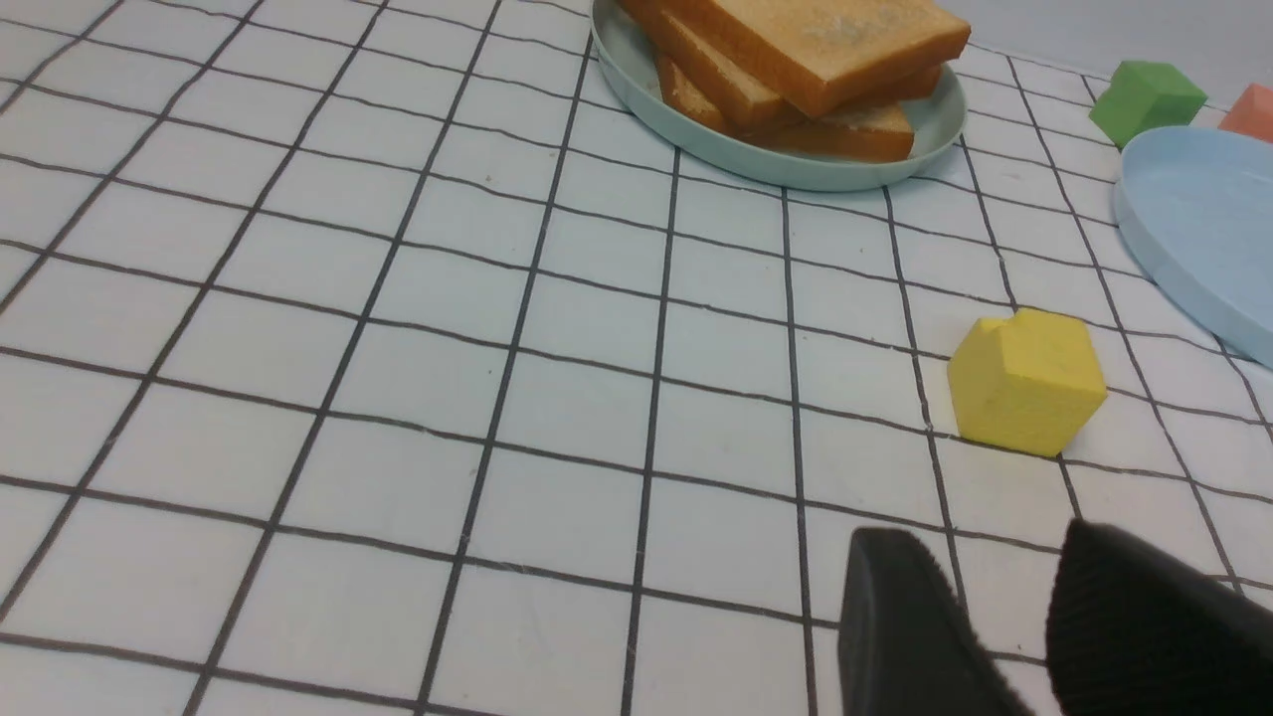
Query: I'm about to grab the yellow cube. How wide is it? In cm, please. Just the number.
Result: 5.3
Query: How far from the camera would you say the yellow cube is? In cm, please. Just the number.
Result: 28.8
